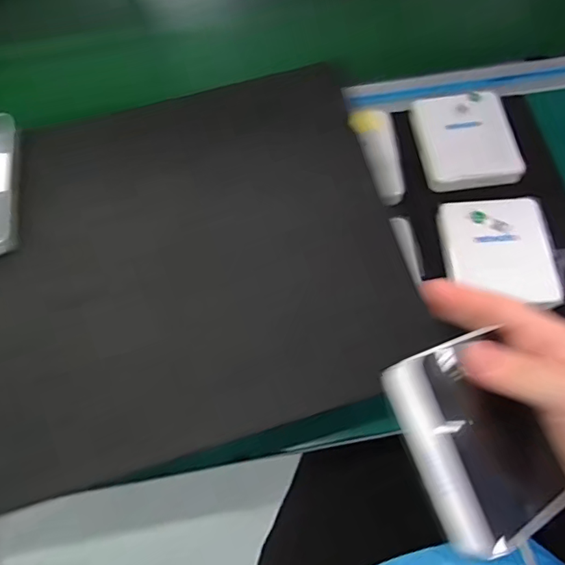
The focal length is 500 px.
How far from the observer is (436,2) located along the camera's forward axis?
4.368 feet

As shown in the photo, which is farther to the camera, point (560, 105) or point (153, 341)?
point (560, 105)

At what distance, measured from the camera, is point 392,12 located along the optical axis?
148.3 centimetres

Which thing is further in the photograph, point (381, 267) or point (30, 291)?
point (30, 291)

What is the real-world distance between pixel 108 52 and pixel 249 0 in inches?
52.70

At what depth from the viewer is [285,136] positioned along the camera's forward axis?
0.425m

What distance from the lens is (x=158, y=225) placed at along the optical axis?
0.441 metres

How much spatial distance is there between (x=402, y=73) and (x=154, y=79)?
1167 mm

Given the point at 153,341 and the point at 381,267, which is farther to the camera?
the point at 153,341

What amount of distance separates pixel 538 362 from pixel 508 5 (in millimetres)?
1201

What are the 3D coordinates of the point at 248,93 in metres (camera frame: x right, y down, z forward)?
(-0.028, -0.161, 0.417)

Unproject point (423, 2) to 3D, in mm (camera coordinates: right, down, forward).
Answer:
(412, -821, 1376)

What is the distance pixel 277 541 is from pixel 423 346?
1.564ft

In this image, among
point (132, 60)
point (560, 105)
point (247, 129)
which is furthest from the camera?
point (132, 60)

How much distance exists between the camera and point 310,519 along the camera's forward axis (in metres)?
0.656

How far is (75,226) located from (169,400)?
6.28 inches

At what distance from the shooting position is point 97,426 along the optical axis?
405 mm

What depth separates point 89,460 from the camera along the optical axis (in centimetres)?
39.4

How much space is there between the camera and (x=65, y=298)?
408 millimetres

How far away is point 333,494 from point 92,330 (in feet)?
1.269

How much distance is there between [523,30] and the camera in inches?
43.77

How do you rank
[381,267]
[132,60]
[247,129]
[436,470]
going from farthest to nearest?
1. [132,60]
2. [247,129]
3. [381,267]
4. [436,470]

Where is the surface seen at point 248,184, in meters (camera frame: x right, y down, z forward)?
(-0.029, -0.088, 0.443)
